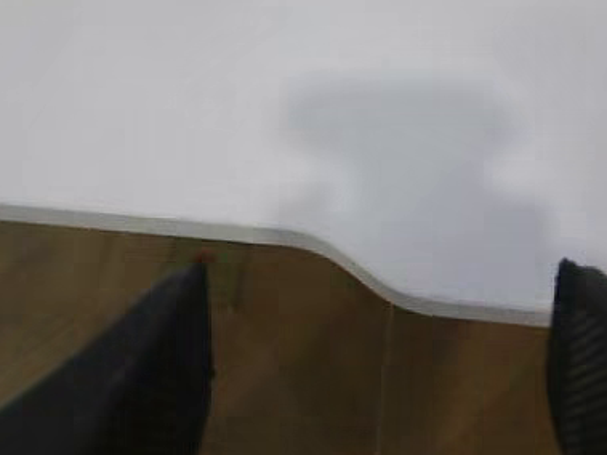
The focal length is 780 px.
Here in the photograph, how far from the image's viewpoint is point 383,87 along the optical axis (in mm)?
364

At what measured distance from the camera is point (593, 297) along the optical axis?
0.103 metres

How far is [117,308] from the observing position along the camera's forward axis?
3.924 feet

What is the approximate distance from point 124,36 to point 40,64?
4.0cm

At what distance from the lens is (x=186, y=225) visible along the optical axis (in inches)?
13.71

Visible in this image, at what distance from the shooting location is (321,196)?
1.126 feet

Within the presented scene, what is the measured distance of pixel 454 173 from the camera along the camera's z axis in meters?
0.342

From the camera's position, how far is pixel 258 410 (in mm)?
1122

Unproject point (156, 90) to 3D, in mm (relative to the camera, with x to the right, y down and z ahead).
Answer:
(-69, -64, 374)

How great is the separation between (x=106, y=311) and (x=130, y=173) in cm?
87.6

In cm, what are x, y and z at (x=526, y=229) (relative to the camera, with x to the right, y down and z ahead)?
(9.4, 0.1, 32.8)

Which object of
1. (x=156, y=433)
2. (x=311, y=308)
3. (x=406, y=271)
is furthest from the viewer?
(x=311, y=308)

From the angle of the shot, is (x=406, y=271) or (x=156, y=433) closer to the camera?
(x=156, y=433)

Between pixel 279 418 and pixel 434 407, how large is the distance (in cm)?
21.4

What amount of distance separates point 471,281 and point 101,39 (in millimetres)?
213

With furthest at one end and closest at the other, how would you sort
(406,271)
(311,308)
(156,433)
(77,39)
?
(311,308)
(77,39)
(406,271)
(156,433)

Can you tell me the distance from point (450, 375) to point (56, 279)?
0.594 m

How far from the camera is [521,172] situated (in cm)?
33.9

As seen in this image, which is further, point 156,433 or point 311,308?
point 311,308

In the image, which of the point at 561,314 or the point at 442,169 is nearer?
the point at 561,314

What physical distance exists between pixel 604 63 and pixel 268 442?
33.40 inches

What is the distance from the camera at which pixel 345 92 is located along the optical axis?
365 mm

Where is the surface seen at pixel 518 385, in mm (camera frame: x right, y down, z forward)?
(305, 224, 1120)
